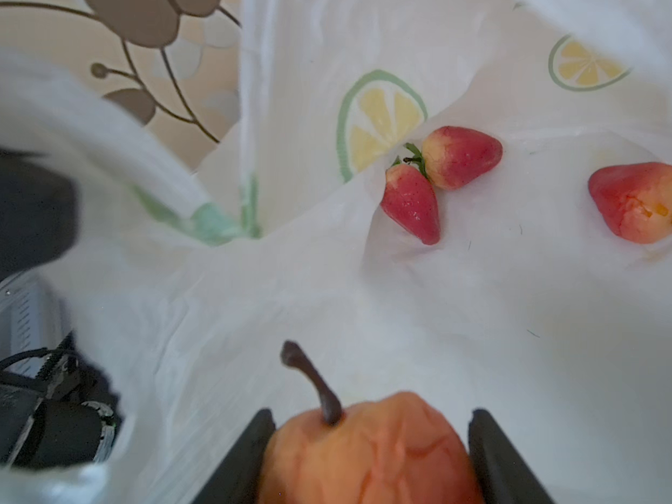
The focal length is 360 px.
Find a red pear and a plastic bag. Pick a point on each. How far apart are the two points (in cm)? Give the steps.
Red pear: at (644, 203), depth ≈ 25.5 cm
Plastic bag: at (461, 301), depth ≈ 29.8 cm
Offset in the image plane ≈ 13.8 cm
Depth offset = 29.8 − 25.5 = 4.3 cm
Total distance = √(offset in the image plane² + depth offset²) = √(13.8² + 4.3²) = 14.5 cm
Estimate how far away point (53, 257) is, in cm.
7.5
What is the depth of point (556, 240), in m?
0.300
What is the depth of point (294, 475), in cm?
7.0
